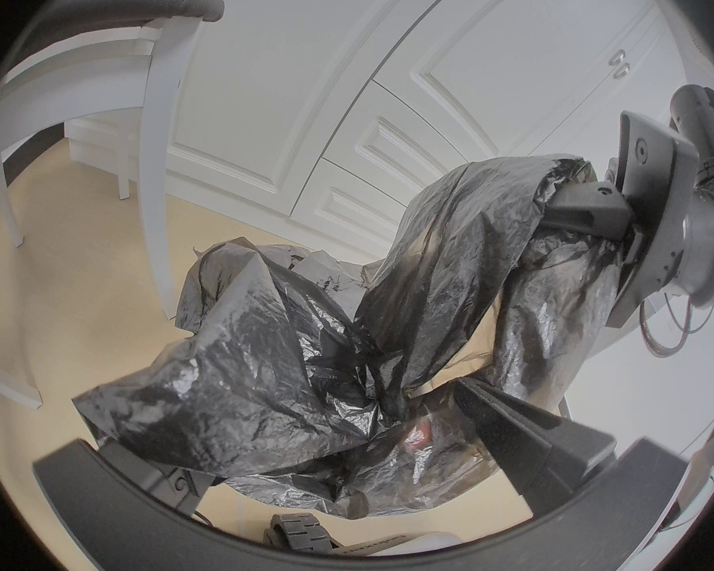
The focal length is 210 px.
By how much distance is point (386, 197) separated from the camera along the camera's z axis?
475 millimetres

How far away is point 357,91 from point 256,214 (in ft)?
1.234

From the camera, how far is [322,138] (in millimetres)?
355

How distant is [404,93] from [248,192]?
40.4 centimetres

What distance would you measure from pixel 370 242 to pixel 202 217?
18.46 inches

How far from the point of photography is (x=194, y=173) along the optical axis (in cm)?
36.8

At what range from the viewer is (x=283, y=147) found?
36.2cm

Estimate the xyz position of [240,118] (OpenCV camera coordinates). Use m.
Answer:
(-0.232, -0.328, 0.300)

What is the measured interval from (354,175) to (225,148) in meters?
0.294

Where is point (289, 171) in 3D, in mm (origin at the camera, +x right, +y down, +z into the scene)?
(-152, -252, 408)

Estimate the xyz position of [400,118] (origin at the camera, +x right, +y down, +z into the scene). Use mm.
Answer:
(85, -329, 327)

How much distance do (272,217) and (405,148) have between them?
36.7 centimetres

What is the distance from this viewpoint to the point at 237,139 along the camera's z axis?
332 millimetres

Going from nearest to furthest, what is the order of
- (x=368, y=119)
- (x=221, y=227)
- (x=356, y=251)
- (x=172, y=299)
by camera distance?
(x=172, y=299) → (x=368, y=119) → (x=221, y=227) → (x=356, y=251)

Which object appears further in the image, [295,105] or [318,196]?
[318,196]

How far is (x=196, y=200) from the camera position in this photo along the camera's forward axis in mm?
432

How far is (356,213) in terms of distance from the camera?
50.8 cm

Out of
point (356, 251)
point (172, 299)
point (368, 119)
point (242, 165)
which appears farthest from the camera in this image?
point (356, 251)

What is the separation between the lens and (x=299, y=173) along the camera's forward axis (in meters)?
0.414

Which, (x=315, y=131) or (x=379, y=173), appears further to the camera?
(x=379, y=173)

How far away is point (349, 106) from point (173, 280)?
483mm

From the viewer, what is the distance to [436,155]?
0.388m

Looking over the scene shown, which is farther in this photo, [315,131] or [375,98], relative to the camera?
[315,131]
